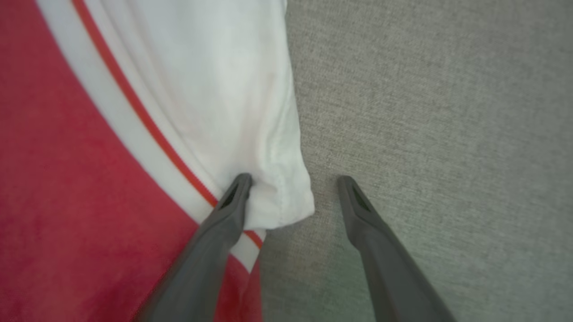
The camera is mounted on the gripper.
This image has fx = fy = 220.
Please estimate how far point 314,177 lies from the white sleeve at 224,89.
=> 5.4 cm.
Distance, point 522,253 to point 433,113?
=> 7.6 cm.
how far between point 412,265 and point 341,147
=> 4.9 cm.
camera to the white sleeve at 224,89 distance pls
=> 9.3 cm.
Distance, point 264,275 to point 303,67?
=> 9.1 cm.
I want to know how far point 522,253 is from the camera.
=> 9.4 cm.
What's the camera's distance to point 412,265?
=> 6.4 cm.
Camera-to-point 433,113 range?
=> 9.5 cm.
